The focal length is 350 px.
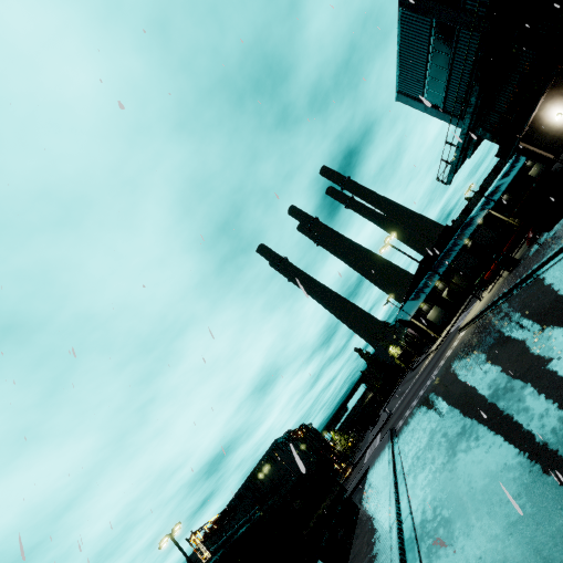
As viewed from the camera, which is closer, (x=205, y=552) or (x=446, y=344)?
(x=205, y=552)

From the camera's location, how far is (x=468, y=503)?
23.3 feet

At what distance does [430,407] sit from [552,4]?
21.9 meters

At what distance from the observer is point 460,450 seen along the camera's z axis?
32.1 ft

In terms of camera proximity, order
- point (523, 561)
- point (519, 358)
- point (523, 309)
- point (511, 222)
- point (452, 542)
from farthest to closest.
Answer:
1. point (511, 222)
2. point (523, 309)
3. point (519, 358)
4. point (452, 542)
5. point (523, 561)

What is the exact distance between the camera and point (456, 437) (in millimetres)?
11066

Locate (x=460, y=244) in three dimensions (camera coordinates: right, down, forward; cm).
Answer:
(3166, -640, 5926)

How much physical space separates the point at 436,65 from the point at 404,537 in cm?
2750

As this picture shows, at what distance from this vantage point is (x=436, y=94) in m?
26.0

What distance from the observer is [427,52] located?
2328 cm

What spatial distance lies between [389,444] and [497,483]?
773 inches

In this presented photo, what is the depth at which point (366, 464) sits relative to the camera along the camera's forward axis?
103ft

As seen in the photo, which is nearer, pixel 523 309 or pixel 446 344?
pixel 523 309

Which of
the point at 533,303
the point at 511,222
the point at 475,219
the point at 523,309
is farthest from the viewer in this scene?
the point at 475,219

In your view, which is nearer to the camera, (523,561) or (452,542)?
(523,561)

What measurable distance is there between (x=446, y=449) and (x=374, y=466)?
15.3 m

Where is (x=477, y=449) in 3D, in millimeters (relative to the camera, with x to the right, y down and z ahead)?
(4937, 4183, 8596)

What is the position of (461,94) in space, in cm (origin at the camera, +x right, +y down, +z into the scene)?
(1320, -1355, 2421)

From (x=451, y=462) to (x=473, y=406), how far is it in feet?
8.05

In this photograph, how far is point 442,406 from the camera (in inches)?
655

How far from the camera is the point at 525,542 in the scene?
15.2 feet

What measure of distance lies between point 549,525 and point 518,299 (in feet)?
47.5

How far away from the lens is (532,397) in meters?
7.41
